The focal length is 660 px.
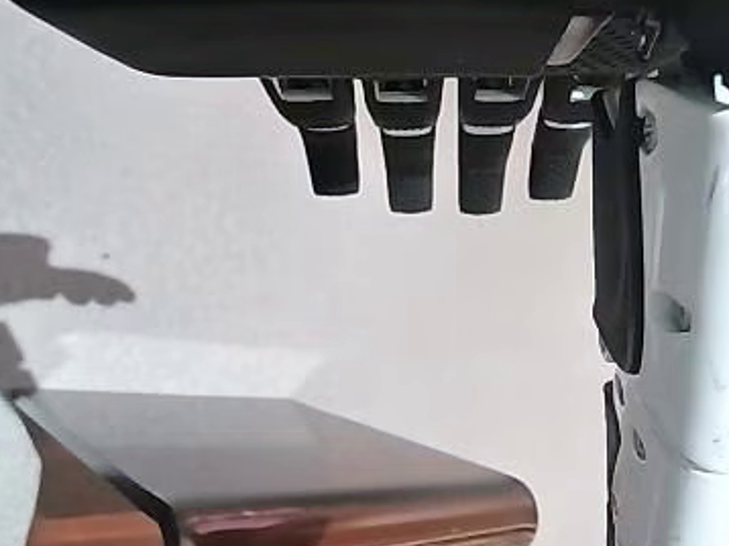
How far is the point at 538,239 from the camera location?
3.408ft

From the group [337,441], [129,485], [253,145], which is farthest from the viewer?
[253,145]

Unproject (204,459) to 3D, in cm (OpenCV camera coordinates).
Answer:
(-9.5, 11.2, 42.0)

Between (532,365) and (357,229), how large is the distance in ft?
1.218

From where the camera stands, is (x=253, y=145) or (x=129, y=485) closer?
(x=129, y=485)

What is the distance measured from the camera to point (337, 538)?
0.357m

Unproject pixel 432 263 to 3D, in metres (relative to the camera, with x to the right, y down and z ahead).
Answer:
(0.094, -0.012, 0.903)

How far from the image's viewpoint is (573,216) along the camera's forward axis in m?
1.101

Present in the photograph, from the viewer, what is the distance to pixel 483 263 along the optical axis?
0.963 metres

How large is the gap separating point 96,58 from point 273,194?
21.8cm

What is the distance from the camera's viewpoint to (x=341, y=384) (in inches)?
31.42

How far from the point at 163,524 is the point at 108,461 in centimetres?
8.9

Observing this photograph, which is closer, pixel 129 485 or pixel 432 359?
pixel 129 485

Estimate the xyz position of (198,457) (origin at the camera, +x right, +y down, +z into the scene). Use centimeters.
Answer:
(-9.9, 11.2, 42.5)

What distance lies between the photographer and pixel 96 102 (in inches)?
26.47

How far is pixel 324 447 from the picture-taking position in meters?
0.496

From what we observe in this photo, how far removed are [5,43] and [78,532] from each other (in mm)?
437

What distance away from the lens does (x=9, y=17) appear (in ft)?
2.092

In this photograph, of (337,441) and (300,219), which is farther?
(300,219)

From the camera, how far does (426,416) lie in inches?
34.23

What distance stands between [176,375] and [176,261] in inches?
4.48

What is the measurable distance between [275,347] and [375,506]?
38.9 centimetres

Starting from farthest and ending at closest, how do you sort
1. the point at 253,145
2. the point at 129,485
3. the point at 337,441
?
the point at 253,145, the point at 337,441, the point at 129,485
